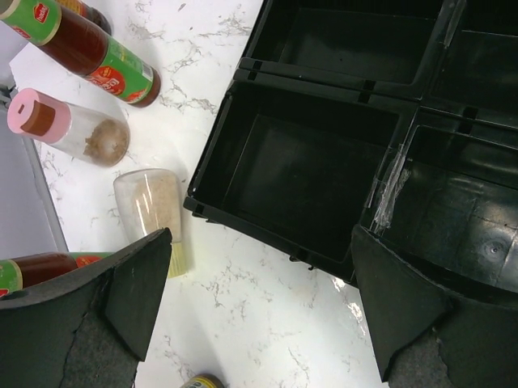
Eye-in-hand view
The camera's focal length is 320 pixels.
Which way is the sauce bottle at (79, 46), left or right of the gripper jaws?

Left

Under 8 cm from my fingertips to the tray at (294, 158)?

No

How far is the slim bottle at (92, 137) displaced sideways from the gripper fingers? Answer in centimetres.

19 cm to the left

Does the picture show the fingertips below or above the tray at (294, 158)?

Below

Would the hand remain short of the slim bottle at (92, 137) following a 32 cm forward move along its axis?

No

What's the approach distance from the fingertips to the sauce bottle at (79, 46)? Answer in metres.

0.21 m

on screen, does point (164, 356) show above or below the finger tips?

Below

